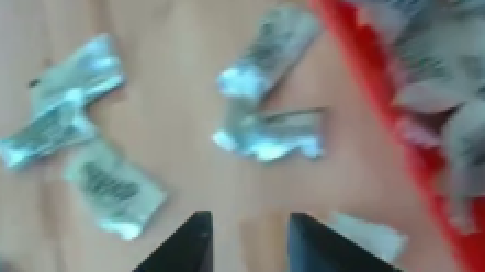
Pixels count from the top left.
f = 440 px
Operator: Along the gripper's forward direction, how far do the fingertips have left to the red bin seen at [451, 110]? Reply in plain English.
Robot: 6.3 centimetres or so.
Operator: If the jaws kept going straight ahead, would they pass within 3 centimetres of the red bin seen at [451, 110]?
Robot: No.
